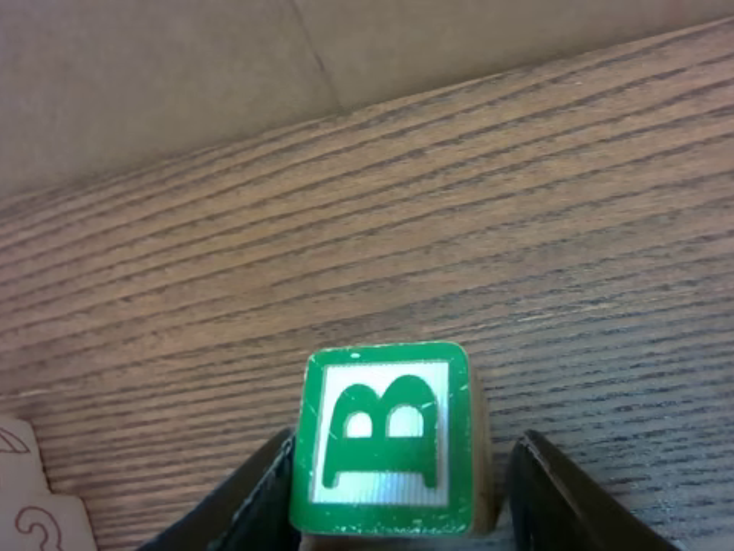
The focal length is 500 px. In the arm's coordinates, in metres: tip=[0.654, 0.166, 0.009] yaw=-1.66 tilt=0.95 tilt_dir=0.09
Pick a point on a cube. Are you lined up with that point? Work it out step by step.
Cube: pixel (390, 452)
Going straight down, the gripper lands at: (404, 455)
Offset right in the picture ≈ 0.002 m
Offset up in the picture ≈ -0.002 m
Picture right, in the arm's axes = (cos(yaw), sin(yaw)) = (cos(-1.66), sin(-1.66)) = (-0.089, -0.996)
Picture up, in the arm's axes = (-sin(yaw), cos(yaw)) = (0.996, -0.089)
Move = offset right * picture right + offset up * picture up = 0.002 * (-0.089, -0.996) + (-0.002) * (0.996, -0.089) = (-0.002, -0.002) m
Target = tip + move = (0.654, 0.166) + (-0.002, -0.002) = (0.652, 0.164) m
Distance to move = sqrt((-0.002)^2 + (-0.002)^2) = 0.003 m
Lined up (within 0.02 m)? 0.003 < 0.02, so yes
